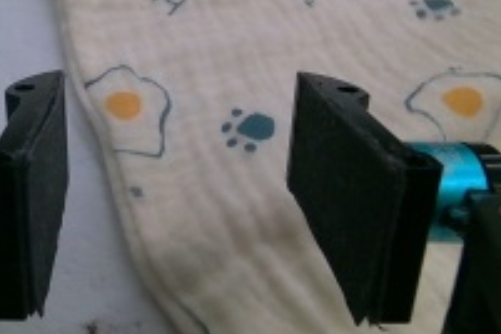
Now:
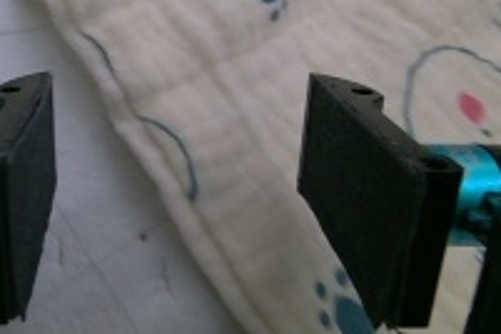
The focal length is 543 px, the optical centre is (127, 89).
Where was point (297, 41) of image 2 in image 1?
hidden
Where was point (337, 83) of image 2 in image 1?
on the gripper
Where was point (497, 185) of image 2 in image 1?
on the gripper
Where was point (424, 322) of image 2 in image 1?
on the gripper
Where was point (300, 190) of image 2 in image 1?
on the gripper
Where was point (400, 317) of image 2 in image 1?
on the gripper
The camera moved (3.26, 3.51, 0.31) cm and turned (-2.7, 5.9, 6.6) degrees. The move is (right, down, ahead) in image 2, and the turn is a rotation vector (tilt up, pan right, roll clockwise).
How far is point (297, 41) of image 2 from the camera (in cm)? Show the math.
Match in image 1: hidden, so can't triangulate
Depth by eye ≈ 14.8 cm
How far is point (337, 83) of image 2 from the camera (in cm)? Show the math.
Match in image 1: it moves with the camera, so can't triangulate
Depth by eye ≈ 9.5 cm
